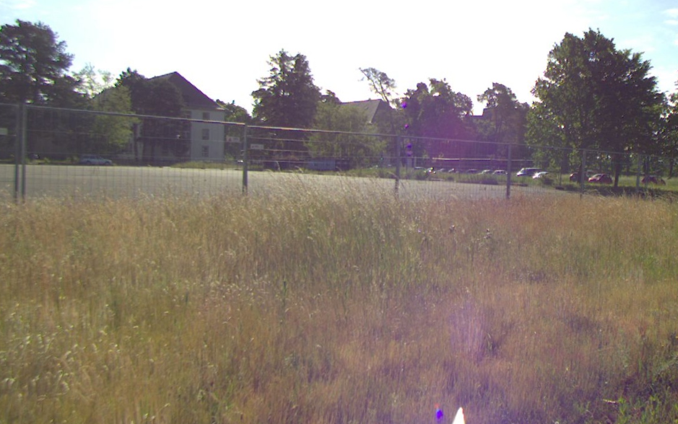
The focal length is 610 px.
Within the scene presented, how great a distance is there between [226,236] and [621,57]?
134 feet

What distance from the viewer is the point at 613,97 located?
132ft

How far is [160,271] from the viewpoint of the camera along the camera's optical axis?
514cm

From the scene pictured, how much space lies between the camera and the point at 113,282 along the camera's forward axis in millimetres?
4645

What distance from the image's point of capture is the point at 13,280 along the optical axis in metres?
4.34

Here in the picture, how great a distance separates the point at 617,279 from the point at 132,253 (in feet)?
15.6

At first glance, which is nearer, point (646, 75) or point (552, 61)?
point (646, 75)

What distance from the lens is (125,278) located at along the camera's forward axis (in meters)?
5.03

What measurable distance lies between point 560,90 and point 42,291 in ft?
144

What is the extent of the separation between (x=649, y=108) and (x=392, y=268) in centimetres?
4322

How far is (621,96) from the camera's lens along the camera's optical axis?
136 ft

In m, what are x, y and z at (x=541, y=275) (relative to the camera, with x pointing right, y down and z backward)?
(2.09, 0.63, -6.18)

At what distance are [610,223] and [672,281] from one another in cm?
315

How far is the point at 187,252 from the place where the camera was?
18.6ft

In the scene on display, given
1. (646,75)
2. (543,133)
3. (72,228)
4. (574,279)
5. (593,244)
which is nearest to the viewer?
(72,228)

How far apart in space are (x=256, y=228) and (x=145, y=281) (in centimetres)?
203

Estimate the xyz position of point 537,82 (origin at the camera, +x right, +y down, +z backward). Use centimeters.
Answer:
(1526, -955, -4564)

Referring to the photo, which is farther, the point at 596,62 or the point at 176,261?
the point at 596,62

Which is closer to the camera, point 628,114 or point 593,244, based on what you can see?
point 593,244

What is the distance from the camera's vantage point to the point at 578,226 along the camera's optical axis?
371 inches

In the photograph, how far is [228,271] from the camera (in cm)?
557

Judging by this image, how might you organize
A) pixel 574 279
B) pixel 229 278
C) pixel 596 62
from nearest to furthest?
pixel 229 278 < pixel 574 279 < pixel 596 62

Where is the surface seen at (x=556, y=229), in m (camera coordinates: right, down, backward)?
(2.94, 0.23, -8.04)
